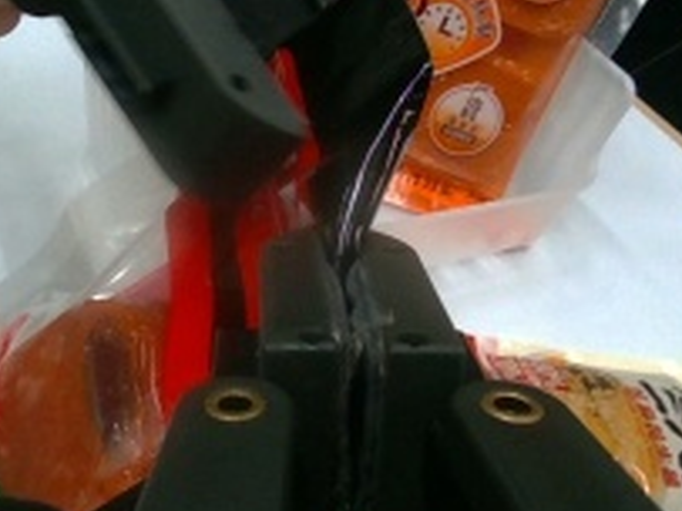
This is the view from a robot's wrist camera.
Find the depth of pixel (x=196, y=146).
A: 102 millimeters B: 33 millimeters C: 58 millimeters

A: 102 millimeters

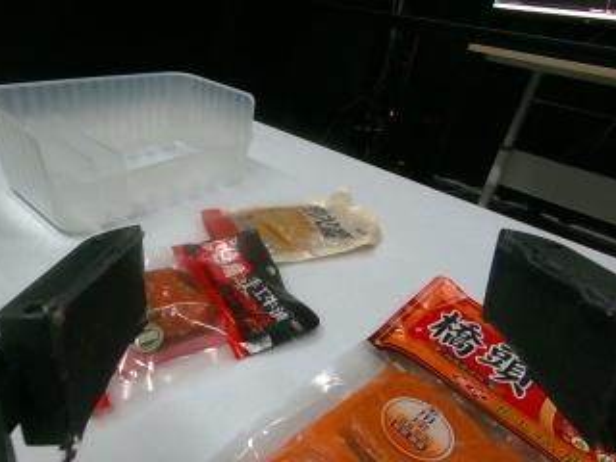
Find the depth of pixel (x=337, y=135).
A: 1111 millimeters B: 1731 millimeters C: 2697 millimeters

B: 1731 millimeters

